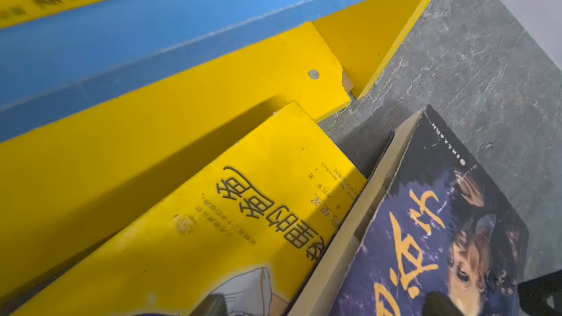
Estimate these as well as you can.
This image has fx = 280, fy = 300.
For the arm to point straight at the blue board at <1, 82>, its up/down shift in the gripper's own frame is 6.9 centimeters up.
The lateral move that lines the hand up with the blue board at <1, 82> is 8.1 centimeters to the left.
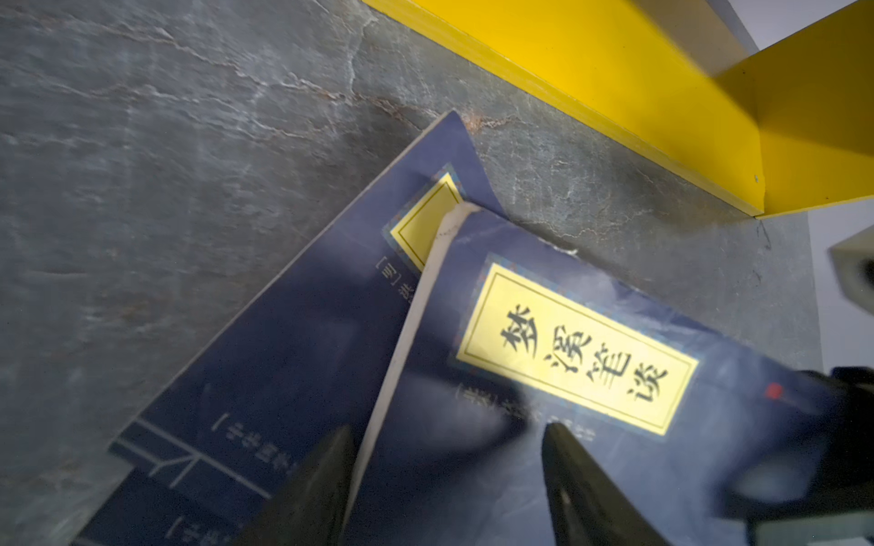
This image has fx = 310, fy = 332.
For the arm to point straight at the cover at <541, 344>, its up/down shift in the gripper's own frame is 2.1 centimeters up.
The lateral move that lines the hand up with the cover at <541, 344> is 3.4 centimeters to the right.
